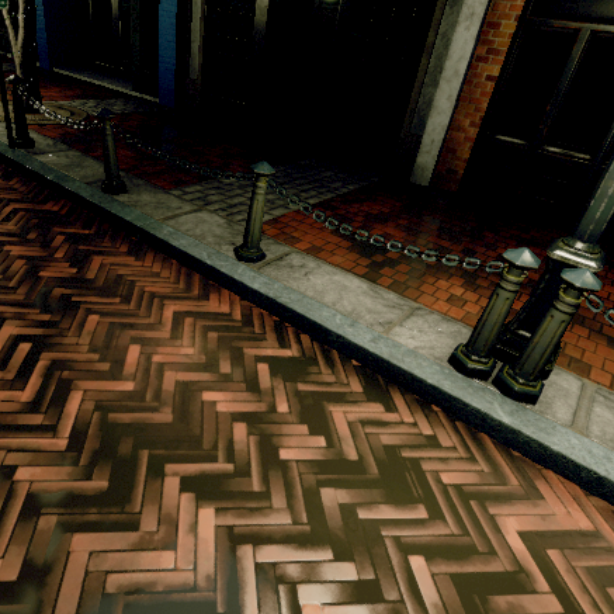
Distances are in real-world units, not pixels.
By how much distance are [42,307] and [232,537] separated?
217 cm

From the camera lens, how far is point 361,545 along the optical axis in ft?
6.97

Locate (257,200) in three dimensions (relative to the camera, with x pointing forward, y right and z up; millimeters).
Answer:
(3698, -429, 899)

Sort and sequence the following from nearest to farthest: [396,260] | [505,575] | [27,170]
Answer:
[505,575] < [396,260] < [27,170]

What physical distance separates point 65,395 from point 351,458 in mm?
1657

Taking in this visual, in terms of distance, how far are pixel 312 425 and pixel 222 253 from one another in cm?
189

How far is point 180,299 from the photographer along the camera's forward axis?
3.49 m

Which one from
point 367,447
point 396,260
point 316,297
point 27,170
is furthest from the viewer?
point 27,170

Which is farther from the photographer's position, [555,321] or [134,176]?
[134,176]

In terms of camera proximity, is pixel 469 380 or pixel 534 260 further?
pixel 469 380

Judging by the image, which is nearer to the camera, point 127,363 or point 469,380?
point 127,363

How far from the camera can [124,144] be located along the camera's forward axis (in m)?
6.47

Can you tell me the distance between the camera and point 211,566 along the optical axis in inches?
74.4

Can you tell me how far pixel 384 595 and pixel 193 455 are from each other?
1061 millimetres

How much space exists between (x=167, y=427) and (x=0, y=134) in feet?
19.3

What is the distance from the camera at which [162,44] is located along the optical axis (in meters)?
8.72

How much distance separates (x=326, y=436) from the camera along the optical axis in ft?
8.61

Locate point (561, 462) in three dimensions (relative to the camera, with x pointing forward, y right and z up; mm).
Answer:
(2708, 1377, -852)

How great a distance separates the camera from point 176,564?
186 cm

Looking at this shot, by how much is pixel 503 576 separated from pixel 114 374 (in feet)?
7.40

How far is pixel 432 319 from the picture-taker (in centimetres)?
365

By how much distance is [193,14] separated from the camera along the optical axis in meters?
8.51

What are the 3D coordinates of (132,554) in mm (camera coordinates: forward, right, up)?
(1853, -741, -1036)
